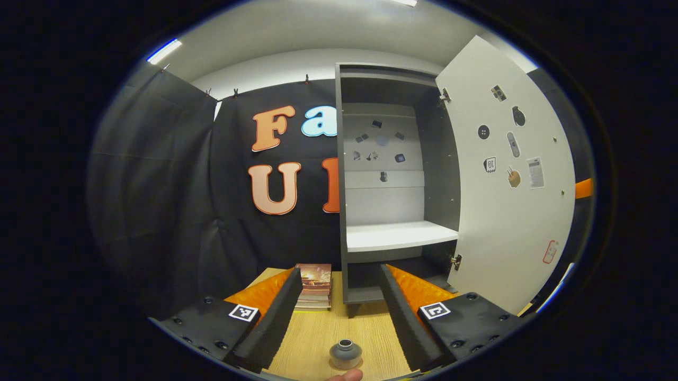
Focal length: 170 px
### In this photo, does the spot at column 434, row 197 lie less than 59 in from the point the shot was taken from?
Yes.

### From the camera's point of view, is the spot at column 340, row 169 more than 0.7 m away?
No.

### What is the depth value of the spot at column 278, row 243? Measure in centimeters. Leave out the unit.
93.7

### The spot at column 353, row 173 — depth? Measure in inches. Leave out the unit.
28.8

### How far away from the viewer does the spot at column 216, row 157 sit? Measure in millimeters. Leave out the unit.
872

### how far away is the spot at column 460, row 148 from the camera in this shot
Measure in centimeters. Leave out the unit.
41.7

